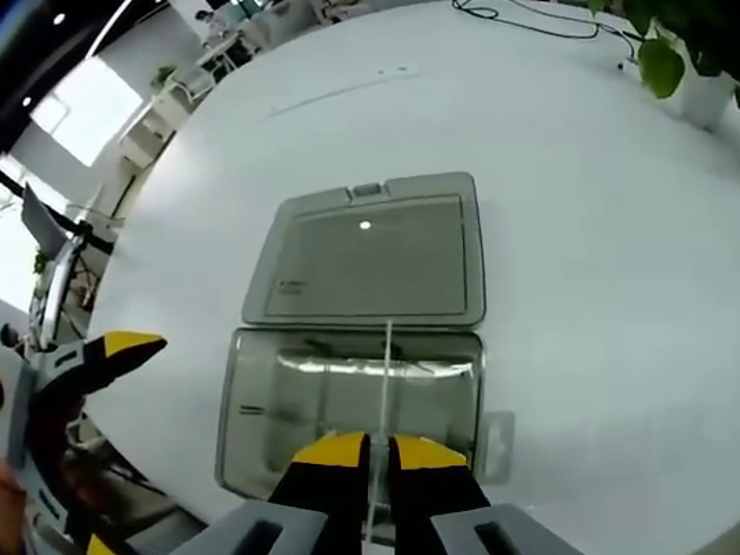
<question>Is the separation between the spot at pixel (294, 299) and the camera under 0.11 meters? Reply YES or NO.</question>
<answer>NO.</answer>
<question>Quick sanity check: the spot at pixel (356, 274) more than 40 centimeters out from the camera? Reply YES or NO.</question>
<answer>NO.</answer>
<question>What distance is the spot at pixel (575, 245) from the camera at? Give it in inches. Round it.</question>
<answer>7 inches.</answer>
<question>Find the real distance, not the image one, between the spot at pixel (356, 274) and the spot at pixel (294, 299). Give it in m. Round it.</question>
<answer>0.05 meters.</answer>
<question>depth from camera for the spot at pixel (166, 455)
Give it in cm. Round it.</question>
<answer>22 centimeters.</answer>
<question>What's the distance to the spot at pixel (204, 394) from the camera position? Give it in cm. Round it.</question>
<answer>23 centimeters.</answer>
